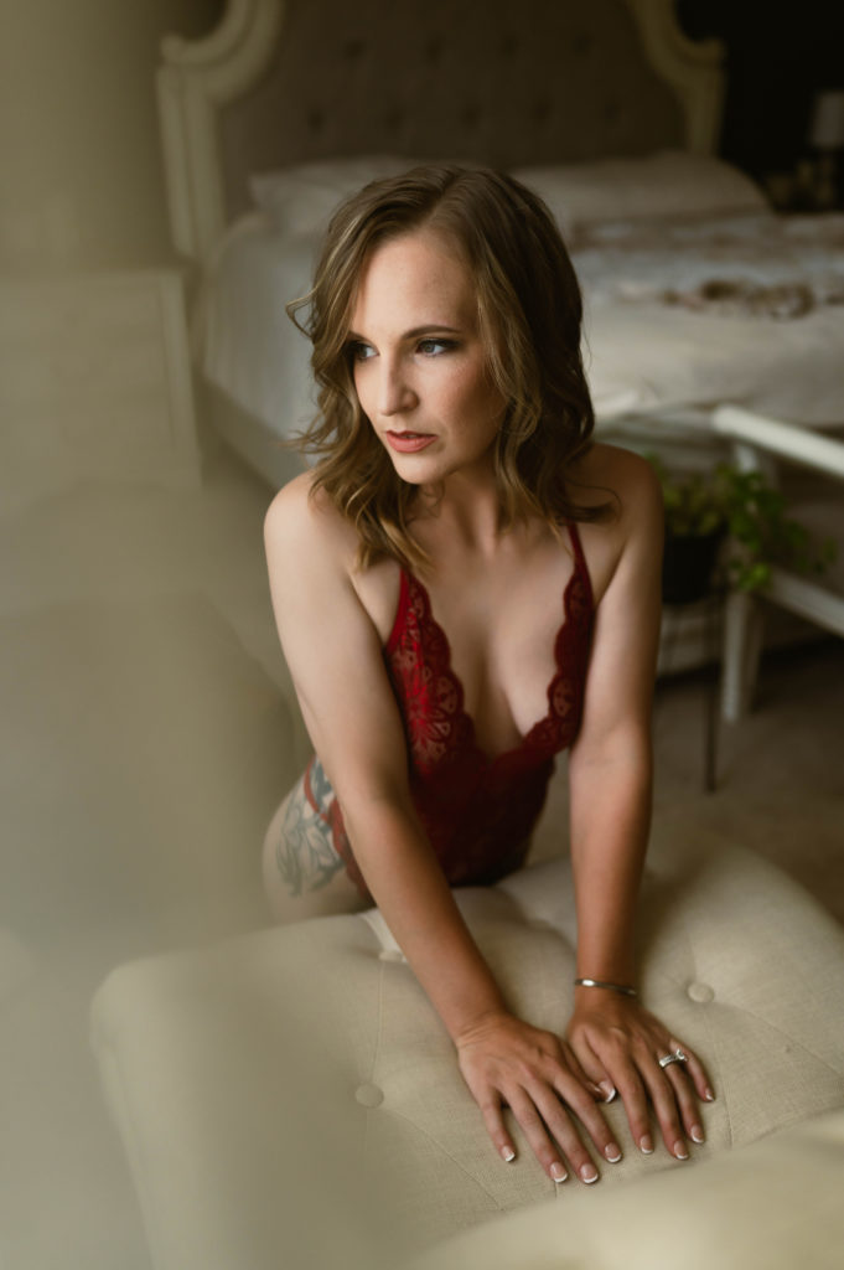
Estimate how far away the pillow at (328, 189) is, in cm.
211.3
